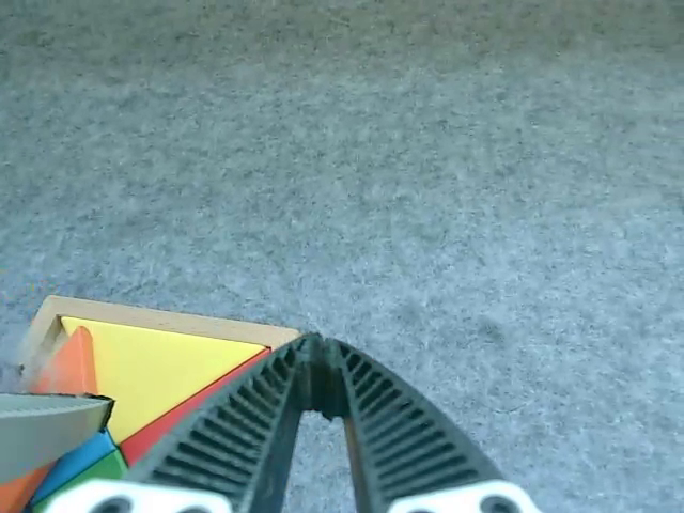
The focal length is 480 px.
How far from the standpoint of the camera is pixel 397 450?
8.7 centimetres

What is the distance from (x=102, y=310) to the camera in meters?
0.219

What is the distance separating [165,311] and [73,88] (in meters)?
0.193

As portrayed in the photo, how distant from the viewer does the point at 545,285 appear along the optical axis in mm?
230

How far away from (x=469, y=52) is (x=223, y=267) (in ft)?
0.712

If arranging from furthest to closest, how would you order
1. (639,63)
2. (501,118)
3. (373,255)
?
(639,63), (501,118), (373,255)

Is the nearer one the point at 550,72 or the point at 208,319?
the point at 208,319

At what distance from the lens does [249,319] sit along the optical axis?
225mm

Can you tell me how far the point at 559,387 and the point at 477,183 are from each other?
0.114 m

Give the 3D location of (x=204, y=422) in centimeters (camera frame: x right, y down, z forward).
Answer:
(-2.8, 3.2, 9.2)

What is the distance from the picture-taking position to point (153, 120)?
297 millimetres

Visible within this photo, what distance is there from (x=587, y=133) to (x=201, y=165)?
22.4 cm

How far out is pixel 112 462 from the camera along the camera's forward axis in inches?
7.27

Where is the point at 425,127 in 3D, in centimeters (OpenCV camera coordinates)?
(4.3, -7.7, 28.7)

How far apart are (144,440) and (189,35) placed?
27.7 centimetres

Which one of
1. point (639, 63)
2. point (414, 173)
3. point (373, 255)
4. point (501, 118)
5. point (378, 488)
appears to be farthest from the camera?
point (639, 63)

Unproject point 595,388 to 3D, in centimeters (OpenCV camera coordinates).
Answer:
(10.2, 5.5, 20.4)

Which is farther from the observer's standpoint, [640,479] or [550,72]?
[550,72]

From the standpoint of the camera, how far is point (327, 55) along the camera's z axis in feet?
1.071

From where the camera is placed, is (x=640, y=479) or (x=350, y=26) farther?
(x=350, y=26)

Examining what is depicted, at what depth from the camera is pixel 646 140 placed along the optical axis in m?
0.277

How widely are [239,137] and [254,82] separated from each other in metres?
0.049

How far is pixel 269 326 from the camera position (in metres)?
0.213
